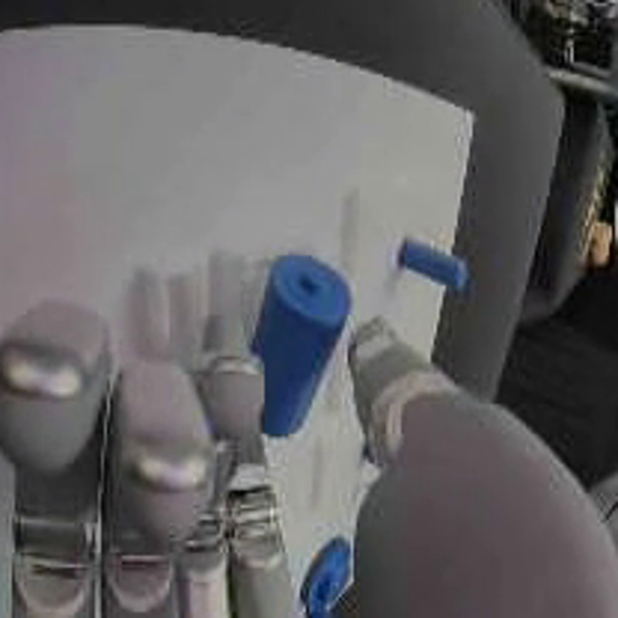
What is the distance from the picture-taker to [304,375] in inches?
6.00

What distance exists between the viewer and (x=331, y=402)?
238 millimetres

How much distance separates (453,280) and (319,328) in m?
0.116

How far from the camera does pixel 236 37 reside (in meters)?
0.138

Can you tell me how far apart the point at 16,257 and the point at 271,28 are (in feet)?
0.370

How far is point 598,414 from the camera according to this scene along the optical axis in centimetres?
161.9

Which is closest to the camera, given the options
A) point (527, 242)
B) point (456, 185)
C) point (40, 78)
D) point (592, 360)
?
point (40, 78)

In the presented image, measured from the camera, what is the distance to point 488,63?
0.295 meters

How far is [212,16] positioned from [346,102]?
7.5cm

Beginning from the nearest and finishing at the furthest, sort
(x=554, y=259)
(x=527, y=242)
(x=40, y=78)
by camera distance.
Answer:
(x=40, y=78), (x=527, y=242), (x=554, y=259)

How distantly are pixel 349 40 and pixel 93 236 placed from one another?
134 mm

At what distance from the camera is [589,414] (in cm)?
160.9

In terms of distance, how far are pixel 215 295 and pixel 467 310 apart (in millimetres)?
329

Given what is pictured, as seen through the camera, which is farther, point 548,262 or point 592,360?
point 592,360

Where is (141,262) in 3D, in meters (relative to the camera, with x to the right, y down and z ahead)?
(-0.056, -0.014, 0.130)

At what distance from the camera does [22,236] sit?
3.87 inches

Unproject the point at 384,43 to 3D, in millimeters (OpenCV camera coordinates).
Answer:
(39, -113, 197)

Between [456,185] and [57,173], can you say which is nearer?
[57,173]

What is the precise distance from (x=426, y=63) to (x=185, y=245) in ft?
0.584

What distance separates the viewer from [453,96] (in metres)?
0.264

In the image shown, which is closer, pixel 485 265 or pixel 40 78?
pixel 40 78

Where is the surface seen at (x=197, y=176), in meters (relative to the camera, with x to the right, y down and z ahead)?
(-0.039, -0.039, 0.138)

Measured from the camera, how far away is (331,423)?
24.6 centimetres
